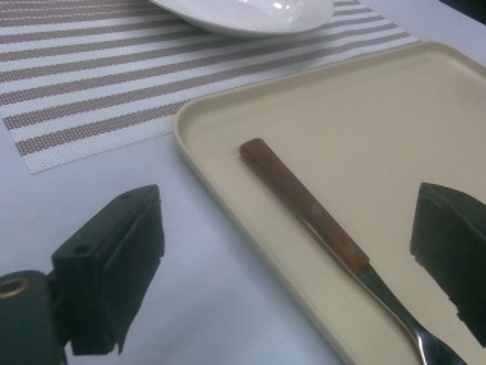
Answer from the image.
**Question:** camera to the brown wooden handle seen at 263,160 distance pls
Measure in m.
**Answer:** Depth: 0.203 m.

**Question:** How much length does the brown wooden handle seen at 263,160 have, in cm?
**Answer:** Roughly 10.0 cm at its longest.

